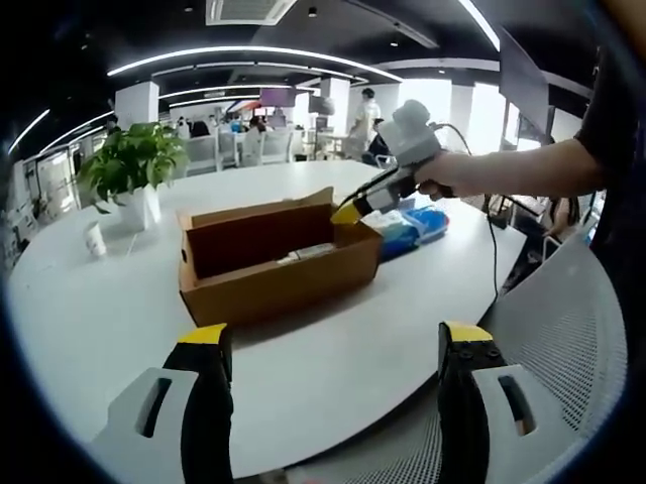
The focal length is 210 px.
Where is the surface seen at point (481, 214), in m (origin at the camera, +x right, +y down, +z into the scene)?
(0.624, -0.080, 0.728)

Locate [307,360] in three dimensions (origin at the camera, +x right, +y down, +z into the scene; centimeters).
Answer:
(-3.0, 15.4, 22.6)

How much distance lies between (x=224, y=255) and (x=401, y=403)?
1.160 feet

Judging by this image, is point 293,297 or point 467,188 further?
point 293,297

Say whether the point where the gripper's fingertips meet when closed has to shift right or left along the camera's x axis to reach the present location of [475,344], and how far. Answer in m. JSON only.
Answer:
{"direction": "right", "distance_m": 0.072}

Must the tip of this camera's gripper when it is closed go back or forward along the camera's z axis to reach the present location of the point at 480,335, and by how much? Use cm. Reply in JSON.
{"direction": "back", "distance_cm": 4.4}

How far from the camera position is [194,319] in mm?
207

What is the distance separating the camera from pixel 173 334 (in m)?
0.217

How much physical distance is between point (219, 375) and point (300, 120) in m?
5.972

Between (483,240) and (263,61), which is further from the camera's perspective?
(263,61)

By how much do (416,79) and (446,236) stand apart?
19.734 ft

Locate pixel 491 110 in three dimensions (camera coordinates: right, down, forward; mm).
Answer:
(3580, -2767, 3190)

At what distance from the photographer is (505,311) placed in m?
0.278

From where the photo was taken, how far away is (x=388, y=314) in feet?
0.984

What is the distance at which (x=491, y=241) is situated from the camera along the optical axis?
0.525 metres

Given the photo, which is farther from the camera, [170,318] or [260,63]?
[260,63]

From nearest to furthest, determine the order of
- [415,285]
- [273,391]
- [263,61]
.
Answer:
[273,391]
[415,285]
[263,61]

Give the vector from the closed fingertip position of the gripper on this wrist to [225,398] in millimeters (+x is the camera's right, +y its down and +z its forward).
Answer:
(-35, 8, -72)

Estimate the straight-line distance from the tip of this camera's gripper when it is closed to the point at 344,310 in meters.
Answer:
0.191

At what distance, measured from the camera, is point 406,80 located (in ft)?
15.132

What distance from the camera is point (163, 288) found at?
0.938 ft

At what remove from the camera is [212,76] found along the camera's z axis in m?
4.049

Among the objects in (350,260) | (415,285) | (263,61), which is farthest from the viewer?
(263,61)

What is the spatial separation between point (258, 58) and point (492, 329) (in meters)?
5.991

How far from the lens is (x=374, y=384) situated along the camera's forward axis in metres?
0.200

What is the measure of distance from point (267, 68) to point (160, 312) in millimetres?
6437

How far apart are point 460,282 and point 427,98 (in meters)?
5.880
